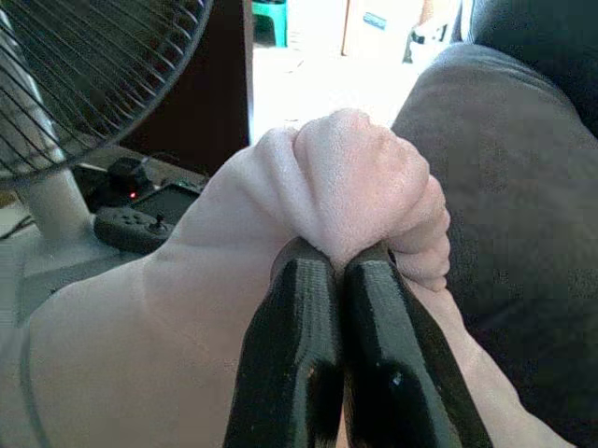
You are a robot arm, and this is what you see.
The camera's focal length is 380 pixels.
black controller position in the image ... [131, 228]
lens-to-spot at [20, 299] distance (centimeters) ... 36.9
